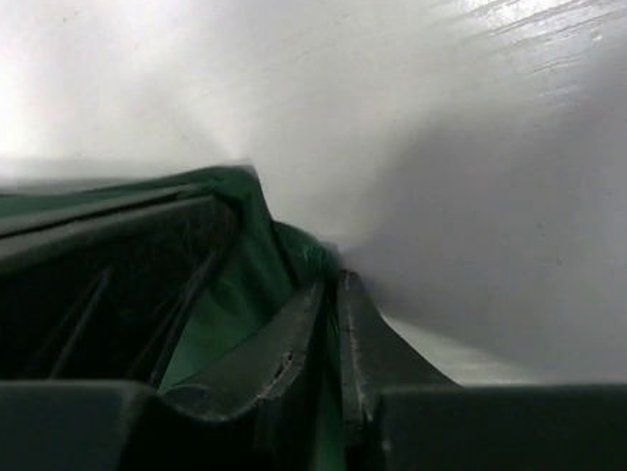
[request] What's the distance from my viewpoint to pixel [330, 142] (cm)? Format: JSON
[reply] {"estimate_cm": 13}
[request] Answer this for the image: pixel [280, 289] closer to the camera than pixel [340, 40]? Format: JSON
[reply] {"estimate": false}
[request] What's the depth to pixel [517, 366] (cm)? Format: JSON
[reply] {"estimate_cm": 13}
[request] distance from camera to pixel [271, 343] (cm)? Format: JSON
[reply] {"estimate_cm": 10}
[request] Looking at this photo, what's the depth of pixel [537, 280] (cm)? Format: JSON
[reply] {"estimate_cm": 12}
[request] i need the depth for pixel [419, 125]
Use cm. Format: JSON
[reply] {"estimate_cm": 12}
